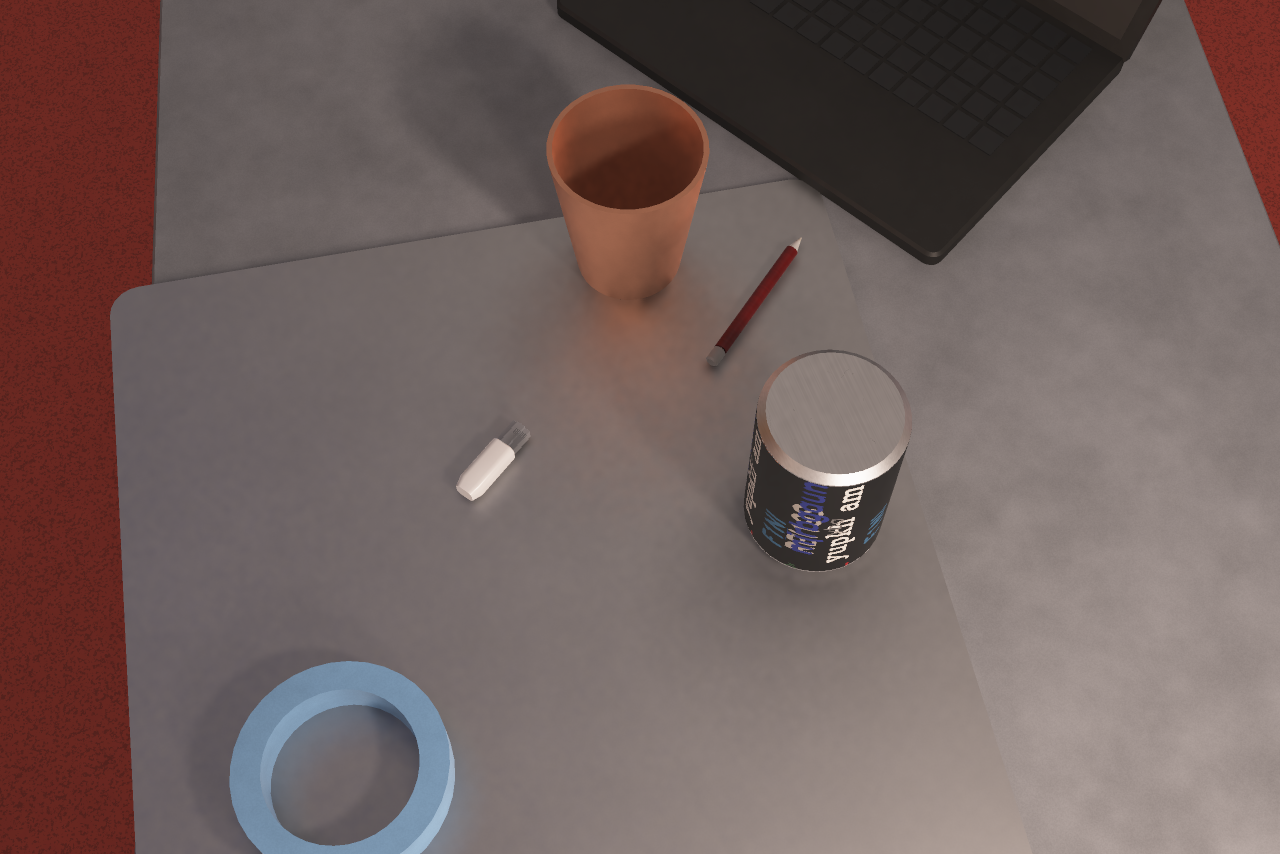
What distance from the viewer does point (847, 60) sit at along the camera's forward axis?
963 millimetres

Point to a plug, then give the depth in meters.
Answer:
(492,461), 0.828 meters

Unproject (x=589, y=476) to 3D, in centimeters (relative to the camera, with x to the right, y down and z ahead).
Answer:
(-2.7, 2.7, 83.7)

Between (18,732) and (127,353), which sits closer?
(127,353)

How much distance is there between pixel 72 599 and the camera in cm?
164.4

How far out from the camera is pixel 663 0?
0.988m

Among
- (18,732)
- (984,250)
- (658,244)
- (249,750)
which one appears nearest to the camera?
(249,750)

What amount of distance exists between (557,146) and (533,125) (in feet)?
0.435

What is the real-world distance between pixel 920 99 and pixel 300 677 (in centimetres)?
50.7

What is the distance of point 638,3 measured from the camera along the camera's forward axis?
987mm

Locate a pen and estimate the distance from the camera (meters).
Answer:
(753, 304), 0.881 meters

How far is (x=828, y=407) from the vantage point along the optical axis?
0.731m

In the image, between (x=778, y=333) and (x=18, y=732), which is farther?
(x=18, y=732)

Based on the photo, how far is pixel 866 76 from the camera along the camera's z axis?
95.8cm

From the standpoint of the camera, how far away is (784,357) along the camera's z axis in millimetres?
873

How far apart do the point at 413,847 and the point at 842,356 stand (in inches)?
12.19

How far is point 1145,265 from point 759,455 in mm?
309

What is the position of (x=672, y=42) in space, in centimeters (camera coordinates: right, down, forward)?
(2.0, -24.2, 97.1)

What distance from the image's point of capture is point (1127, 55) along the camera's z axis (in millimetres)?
963
